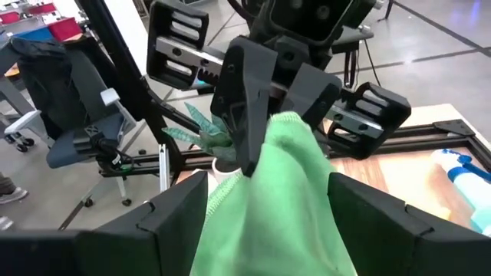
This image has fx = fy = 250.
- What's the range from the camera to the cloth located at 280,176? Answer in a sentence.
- The depth at the cloth located at 280,176 is 0.105 m.
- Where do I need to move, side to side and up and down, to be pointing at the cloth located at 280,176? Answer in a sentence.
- In the wrist camera view, aligning the jaws with the cloth located at 280,176 takes a move of 0.004 m right and 0.004 m up.
